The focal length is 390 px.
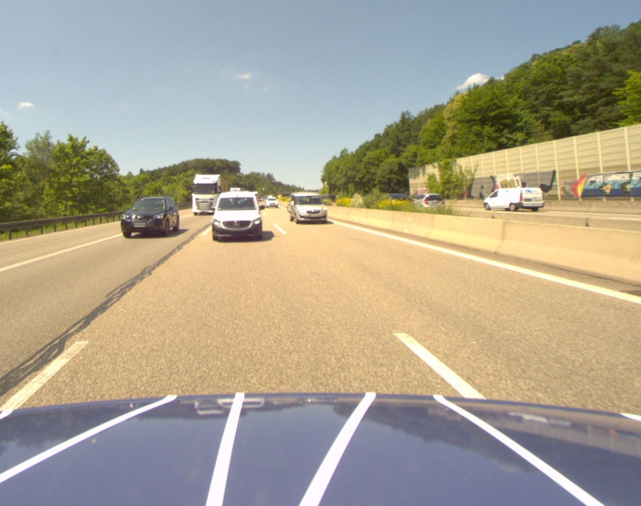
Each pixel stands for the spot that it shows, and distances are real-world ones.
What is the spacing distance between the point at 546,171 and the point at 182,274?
124 ft

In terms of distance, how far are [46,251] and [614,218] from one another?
93.4 ft

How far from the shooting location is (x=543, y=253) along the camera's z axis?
30.0 ft

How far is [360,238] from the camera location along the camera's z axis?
15542mm

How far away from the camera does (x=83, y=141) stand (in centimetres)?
3177

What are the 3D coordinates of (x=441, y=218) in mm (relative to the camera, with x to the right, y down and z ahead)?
(4068, -1300, 14858)

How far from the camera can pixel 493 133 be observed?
51.4 meters

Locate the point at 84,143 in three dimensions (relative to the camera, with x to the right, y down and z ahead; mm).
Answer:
(-22250, -10089, 31755)

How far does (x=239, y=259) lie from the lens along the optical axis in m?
10.2

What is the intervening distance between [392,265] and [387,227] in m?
8.14

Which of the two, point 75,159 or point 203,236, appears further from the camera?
point 75,159

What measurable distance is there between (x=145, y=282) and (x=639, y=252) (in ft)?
27.6

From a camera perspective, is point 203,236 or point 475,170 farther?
point 475,170

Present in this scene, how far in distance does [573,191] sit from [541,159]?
169 inches

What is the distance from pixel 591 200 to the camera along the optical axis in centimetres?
3416

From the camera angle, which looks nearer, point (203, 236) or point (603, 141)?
point (203, 236)

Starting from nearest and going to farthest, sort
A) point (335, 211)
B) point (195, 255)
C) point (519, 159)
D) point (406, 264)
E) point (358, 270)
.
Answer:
point (358, 270) → point (406, 264) → point (195, 255) → point (335, 211) → point (519, 159)

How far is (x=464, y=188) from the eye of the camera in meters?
50.5

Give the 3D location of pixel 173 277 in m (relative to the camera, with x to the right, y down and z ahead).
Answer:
(-3.13, 0.55, 7.82)

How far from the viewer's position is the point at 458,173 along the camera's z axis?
51.4m

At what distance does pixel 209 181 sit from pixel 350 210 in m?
17.3

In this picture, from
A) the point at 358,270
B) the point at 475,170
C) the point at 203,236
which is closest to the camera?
the point at 358,270

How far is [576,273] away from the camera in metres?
8.26
